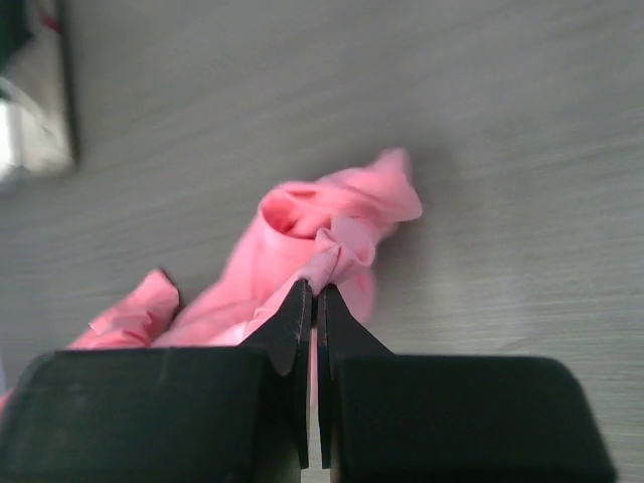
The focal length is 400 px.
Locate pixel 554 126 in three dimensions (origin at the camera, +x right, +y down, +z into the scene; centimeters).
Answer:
(16.4, -8.1, 27.7)

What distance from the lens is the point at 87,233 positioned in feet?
1.723

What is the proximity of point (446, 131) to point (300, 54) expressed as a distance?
0.503 ft

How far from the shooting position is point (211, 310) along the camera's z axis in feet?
1.356

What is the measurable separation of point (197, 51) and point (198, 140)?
92mm

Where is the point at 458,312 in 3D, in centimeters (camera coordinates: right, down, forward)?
(11.0, 5.8, 31.9)

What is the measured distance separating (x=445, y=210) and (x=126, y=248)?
0.390 meters

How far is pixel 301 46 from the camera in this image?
35.9 centimetres

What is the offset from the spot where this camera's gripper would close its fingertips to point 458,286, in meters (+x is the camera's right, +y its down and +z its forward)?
(0.111, 0.019, 0.168)

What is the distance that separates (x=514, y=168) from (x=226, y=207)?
27.3cm

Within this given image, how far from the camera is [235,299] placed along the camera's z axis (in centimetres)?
39.9

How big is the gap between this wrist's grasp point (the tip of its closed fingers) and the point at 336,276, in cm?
1.4

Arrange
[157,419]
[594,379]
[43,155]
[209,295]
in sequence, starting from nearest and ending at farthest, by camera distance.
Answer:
[157,419]
[594,379]
[209,295]
[43,155]

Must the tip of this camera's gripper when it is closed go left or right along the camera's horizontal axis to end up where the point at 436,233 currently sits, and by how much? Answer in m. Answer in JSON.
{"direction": "right", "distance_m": 0.095}

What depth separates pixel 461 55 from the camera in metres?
0.299

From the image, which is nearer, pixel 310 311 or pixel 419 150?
pixel 310 311

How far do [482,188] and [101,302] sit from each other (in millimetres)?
494

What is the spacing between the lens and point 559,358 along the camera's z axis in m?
0.290

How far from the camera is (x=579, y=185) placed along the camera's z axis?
27.4 centimetres

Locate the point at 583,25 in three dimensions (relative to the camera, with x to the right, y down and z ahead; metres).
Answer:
(0.176, -0.146, 0.264)

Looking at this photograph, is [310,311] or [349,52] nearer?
[310,311]

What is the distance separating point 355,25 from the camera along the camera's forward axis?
33.5 centimetres

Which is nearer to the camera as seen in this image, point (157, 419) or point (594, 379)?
point (157, 419)

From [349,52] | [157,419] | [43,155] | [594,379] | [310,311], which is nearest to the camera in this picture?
[157,419]

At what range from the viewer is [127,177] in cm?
47.9

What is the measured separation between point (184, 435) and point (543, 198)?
309 mm

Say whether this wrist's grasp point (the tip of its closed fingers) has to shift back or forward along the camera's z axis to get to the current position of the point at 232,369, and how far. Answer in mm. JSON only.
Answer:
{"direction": "back", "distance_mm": 115}
